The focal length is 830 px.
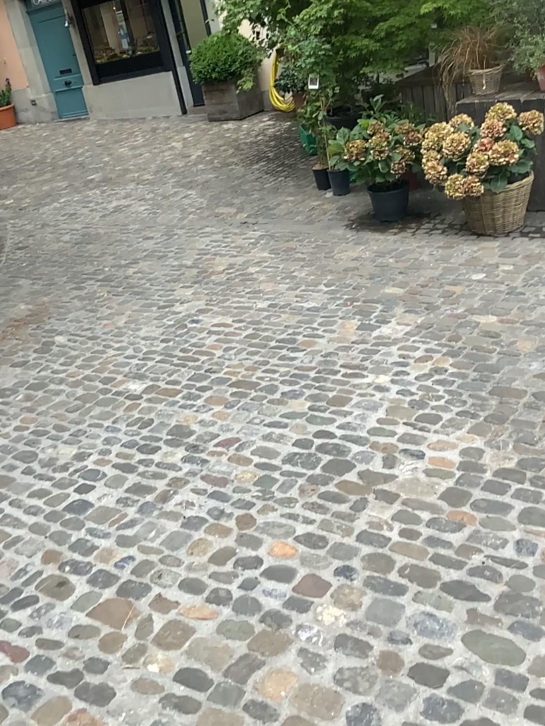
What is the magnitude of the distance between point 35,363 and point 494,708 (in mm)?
3063

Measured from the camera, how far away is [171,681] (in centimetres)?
213

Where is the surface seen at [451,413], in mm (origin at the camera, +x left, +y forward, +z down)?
(-672, 3137, 189)

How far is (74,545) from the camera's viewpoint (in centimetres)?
275

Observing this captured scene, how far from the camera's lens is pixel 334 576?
7.87 ft

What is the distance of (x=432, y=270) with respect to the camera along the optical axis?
4.59 m

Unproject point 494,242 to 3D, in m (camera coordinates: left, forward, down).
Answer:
(-1.31, 4.88, -0.71)

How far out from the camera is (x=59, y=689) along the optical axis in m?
2.18

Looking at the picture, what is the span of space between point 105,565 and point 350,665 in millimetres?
902

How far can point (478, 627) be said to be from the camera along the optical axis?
7.01 feet

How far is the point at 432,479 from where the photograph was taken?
9.05 ft

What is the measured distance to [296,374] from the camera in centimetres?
365

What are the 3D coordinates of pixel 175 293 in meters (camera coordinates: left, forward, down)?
(0.58, 4.96, -0.42)

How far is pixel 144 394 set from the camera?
374cm

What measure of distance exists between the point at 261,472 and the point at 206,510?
0.87 feet

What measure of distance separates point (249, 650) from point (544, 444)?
1258 millimetres
